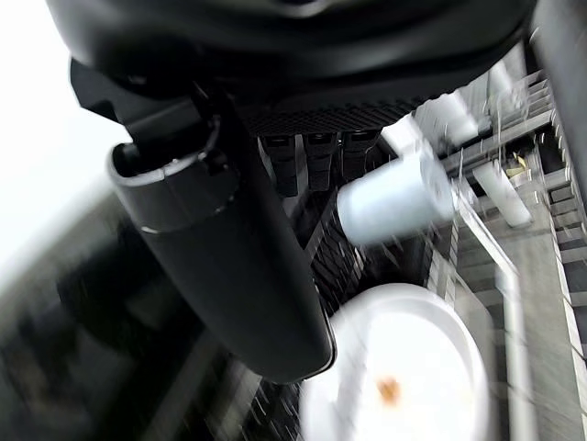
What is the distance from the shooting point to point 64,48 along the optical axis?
0.713 feet

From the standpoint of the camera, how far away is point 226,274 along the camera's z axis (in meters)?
0.065

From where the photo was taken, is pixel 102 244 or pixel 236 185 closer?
pixel 236 185

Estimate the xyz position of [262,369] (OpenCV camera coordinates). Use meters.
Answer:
(-0.010, 0.047, 0.093)

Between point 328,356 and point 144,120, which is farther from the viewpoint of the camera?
point 328,356

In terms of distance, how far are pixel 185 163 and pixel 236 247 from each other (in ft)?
0.070

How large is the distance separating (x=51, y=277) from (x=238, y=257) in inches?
7.05

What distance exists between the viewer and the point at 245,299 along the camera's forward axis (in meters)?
0.071

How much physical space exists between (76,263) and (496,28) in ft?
0.758

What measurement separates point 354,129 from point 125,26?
0.220 ft

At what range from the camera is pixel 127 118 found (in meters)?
0.051

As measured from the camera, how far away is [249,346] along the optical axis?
8.3 centimetres

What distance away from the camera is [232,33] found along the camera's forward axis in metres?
0.043

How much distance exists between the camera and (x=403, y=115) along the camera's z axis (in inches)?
3.01

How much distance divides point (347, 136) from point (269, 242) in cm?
7.8

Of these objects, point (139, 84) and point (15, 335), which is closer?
point (139, 84)

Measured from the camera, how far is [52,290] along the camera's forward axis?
0.565 ft

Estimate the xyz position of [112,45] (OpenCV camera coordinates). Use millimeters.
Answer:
(-28, -29, 43)

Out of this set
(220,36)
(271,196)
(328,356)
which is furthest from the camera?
(328,356)

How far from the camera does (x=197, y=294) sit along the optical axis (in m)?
0.068

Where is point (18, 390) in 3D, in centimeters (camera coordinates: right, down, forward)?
(-15.4, 9.1, 15.2)

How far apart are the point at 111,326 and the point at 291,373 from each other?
5.86 inches

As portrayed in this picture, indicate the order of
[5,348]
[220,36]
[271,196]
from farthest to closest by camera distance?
[5,348], [271,196], [220,36]
